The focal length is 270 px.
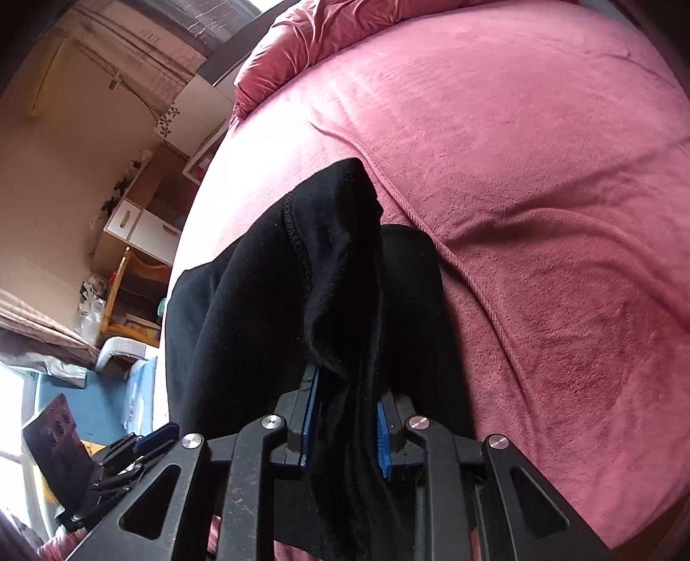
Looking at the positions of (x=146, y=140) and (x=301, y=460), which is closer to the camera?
(x=301, y=460)

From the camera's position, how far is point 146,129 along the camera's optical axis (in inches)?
53.56

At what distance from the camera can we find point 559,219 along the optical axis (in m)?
0.14

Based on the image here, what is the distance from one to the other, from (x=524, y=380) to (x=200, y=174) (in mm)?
2104

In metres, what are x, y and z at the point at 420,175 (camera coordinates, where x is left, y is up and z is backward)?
(-0.075, 0.121, -0.233)

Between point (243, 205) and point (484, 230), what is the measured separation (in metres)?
0.40

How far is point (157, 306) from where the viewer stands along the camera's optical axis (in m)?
1.50

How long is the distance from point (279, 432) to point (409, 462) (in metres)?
0.04

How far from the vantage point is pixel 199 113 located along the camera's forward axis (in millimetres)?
1347

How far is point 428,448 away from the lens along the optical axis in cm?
6.6

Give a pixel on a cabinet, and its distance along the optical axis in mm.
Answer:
(138,233), 1257 mm

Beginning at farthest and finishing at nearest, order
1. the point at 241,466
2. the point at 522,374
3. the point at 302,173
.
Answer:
the point at 302,173 → the point at 522,374 → the point at 241,466

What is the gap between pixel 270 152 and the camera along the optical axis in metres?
0.47

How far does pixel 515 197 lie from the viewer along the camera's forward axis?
0.17 meters

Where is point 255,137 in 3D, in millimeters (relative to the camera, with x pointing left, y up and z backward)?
(249, 456, -619)

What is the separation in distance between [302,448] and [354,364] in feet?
0.15

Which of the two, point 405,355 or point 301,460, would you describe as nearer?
point 301,460

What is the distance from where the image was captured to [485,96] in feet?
0.74

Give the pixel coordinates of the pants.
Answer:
(336, 267)
